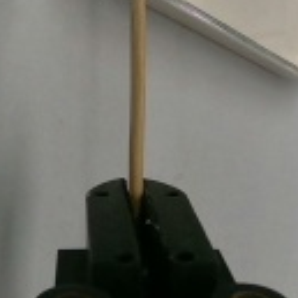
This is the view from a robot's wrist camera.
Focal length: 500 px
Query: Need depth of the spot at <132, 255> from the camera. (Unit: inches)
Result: 3.0 in
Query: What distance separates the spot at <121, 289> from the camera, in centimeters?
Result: 7.4 cm
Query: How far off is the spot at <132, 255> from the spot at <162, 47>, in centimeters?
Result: 10.2 cm
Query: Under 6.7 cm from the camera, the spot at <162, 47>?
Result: no
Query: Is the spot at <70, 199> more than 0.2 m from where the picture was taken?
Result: no
